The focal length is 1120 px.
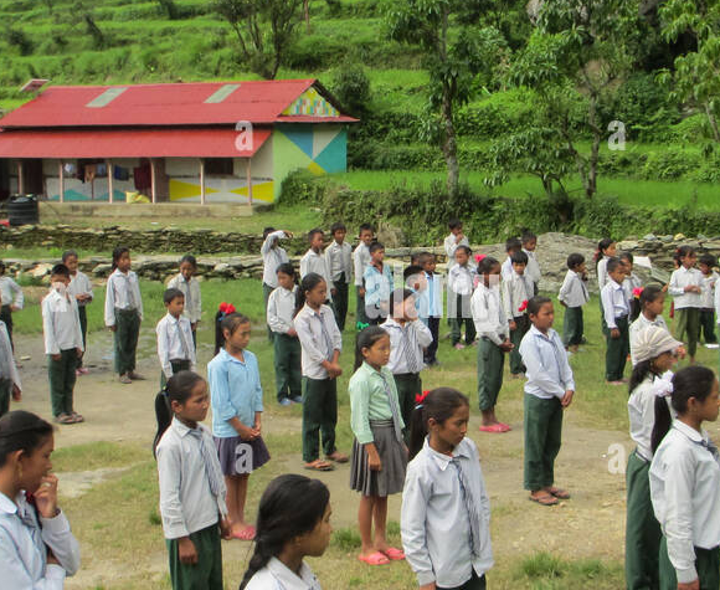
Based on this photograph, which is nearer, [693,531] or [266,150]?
[693,531]

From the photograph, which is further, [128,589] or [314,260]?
[314,260]

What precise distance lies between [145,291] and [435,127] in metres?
7.70

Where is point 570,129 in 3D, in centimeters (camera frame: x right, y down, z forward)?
(469, -366, 2494)

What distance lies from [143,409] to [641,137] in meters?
20.5

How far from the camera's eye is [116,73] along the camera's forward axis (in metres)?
44.5

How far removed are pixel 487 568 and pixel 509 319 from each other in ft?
26.7

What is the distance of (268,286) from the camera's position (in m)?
15.6

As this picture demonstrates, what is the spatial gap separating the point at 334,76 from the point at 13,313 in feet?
61.1

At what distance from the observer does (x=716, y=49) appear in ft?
69.4

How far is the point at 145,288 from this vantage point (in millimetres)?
22102

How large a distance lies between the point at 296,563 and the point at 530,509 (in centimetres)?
595

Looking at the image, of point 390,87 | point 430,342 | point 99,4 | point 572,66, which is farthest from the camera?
point 99,4

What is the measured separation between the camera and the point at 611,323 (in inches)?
519

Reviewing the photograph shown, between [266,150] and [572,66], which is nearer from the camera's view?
[572,66]

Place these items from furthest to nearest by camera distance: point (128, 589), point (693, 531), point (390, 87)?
point (390, 87) > point (128, 589) > point (693, 531)

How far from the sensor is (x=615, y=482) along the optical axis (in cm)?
1003

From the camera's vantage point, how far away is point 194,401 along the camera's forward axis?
19.7 feet

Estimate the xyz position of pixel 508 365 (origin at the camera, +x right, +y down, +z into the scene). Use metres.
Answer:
(2.03, 0.97, 15.18)

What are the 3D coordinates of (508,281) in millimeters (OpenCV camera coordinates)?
(1823, -163, 13691)

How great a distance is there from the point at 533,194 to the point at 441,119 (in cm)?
272

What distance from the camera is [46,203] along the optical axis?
3261 cm

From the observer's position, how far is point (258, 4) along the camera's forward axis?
38.7 metres
